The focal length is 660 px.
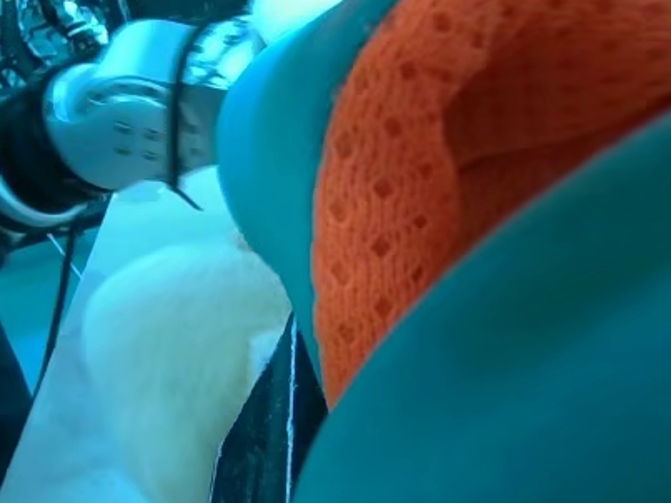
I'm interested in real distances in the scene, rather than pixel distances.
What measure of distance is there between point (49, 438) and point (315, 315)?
1.207ft

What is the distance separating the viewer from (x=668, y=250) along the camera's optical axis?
0.062 m

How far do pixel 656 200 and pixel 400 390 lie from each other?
0.102 ft

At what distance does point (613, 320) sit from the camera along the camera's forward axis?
0.061m

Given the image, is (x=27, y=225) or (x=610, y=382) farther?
(x=27, y=225)

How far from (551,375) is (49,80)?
11.69 inches

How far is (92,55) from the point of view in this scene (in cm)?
29.5

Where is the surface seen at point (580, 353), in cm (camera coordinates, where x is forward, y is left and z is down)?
(6.0, -2.2, 0.9)

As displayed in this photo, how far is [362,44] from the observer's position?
6.7 cm

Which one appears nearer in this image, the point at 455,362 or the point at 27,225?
the point at 455,362

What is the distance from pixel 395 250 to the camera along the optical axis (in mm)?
66

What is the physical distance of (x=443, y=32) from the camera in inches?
2.54

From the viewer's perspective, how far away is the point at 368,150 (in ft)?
0.210

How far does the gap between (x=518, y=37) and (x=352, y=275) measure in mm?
29

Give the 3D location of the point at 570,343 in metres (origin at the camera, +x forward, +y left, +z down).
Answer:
(0.061, -0.022, 0.008)

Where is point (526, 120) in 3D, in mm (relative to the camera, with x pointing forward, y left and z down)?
(69, -20, -14)

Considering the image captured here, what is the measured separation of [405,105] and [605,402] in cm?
3.3

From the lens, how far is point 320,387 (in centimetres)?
6.9

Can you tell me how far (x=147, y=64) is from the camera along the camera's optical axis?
0.271m
